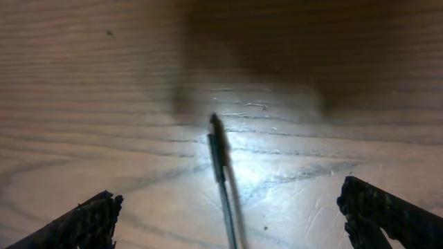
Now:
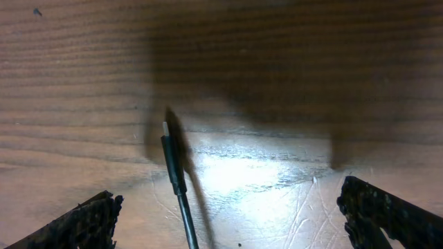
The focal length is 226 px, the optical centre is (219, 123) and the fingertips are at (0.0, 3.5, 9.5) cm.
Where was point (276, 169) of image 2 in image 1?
[299, 163]
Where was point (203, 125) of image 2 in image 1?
[241, 126]
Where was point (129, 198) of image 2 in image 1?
[171, 186]
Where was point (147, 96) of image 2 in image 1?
[196, 102]
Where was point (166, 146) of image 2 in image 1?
[212, 144]
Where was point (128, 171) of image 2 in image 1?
[173, 164]
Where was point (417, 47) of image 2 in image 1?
[418, 66]
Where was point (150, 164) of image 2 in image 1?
[193, 158]
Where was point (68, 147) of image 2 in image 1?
[123, 143]
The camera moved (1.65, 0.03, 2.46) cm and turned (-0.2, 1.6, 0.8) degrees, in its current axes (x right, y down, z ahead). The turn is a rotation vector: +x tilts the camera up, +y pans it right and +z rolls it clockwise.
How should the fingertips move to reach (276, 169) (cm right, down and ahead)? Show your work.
Match in image 1: (299, 163)
Lens distortion: small, but there's too little parallax to triangulate reliably
Depth ≈ 11.1 cm
Right of the camera = (x − centre x) × depth / focal length = (276 − 219) × 11.1 / 226 = 2.8 cm
Down from the camera = (y − centre y) × depth / focal length = (169 − 123) × 11.1 / 226 = 2.3 cm
Offset = (right, down, depth) − fingertips = (2.8, 2.3, 11.1) − (0.0, 3.5, 9.5) = (2.8, -1.2, 1.6) cm
Between the fingers? no
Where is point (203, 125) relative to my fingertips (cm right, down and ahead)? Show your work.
Match in image 1: (241, 126)
Lens distortion: small
With the camera's turn undone = (241, 126) rotated by (0.2, -1.6, -0.8) degrees = (235, 125)
Disparity in x = 235 − 203 = 32 px
Pixels from centre = 235 − 219 = 16 px
Depth = (focal length × move right − pixels from centre × move ahead) / disparity = (226 × 1.65 − 16 × 2.46) / 32 = (372.9 − 39.36) / 32 = 333.54 / 32 = 10.4 cm
Right of the camera = (x − centre x) × depth / focal length = (203 − 219) × 10.4 / 226 = -0.7 cm
Down from the camera = (y − centre y) × depth / focal length = (125 − 123) × 10.4 / 226 = 0.1 cm
Offset = (right, down, depth) − fingertips = (-0.7, 0.1, 10.4) − (0.0, 3.5, 9.5) = (-0.7, -3.4, 0.9) cm
Between the fingers? no
